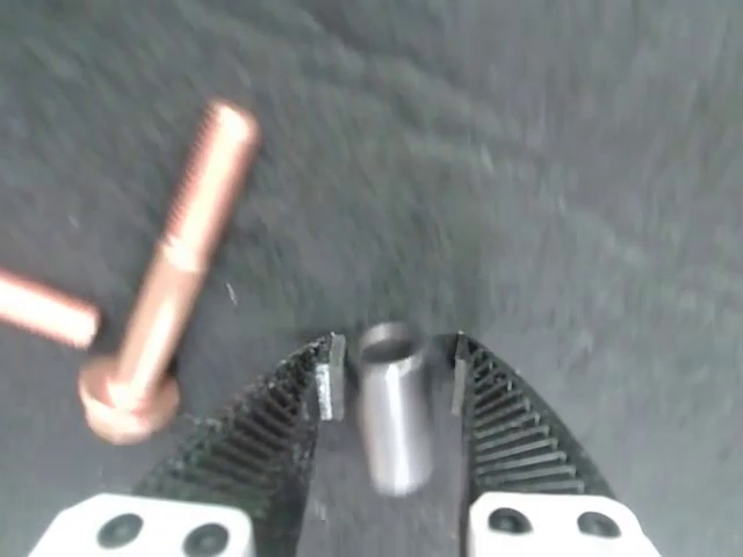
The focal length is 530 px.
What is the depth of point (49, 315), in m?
0.120
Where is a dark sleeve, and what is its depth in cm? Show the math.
Location: (391, 411)
Edges: (357, 411), (427, 406)
Size in the image = sqrt((427 - 357)**2 + (411 - 406)**2) = 70 px
Actual size ~ 1.6 cm
Depth = focal length * actual size / size in the image = 530 * 1.6 / 70 = 12.1 cm
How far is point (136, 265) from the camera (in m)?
0.119
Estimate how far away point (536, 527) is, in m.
0.074
